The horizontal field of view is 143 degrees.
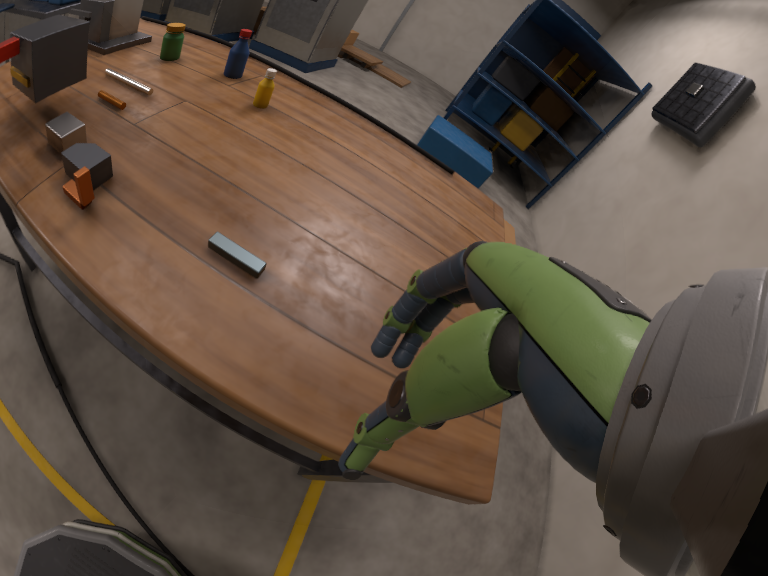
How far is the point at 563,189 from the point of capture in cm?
312.8

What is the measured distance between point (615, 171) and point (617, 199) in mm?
434

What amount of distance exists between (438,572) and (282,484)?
2.598 ft

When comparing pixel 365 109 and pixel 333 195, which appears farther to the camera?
pixel 365 109

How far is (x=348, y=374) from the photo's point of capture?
1.149ft

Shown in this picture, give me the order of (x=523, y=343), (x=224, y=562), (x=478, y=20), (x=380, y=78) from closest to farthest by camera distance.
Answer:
(x=523, y=343) → (x=224, y=562) → (x=380, y=78) → (x=478, y=20)

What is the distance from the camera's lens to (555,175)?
345.8 cm

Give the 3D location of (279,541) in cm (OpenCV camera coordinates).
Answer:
(-36.0, 87.4, 76.7)

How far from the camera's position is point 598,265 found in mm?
2091

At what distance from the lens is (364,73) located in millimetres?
3791

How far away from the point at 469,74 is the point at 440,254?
22.999 feet

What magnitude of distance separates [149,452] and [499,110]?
14.165 feet

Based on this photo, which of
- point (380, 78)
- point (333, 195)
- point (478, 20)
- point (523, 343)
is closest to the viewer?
point (523, 343)

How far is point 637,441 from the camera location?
32mm

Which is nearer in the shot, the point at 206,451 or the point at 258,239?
the point at 258,239

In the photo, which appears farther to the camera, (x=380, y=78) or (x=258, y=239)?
(x=380, y=78)

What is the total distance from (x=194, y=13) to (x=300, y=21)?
4.432ft

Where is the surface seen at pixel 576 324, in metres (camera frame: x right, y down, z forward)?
(0.042, 0.008, 0.058)

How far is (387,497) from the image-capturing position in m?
1.042

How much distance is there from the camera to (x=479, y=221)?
0.735 metres

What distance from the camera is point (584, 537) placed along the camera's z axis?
39.11 inches

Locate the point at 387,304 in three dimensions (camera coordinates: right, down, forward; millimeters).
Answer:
(5, 23, 438)

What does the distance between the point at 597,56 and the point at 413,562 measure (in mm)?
4844
